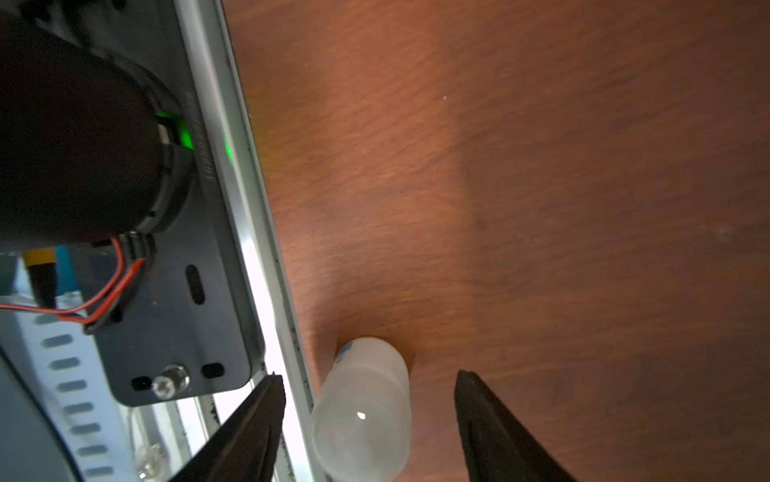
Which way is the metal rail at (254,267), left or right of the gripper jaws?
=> Left.
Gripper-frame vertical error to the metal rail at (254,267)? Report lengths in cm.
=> Up by 2.7cm.
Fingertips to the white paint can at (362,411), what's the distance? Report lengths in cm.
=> 1.1cm.
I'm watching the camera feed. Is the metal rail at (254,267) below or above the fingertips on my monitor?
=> Above.
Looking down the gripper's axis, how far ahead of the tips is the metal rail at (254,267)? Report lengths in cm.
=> 3.4cm.
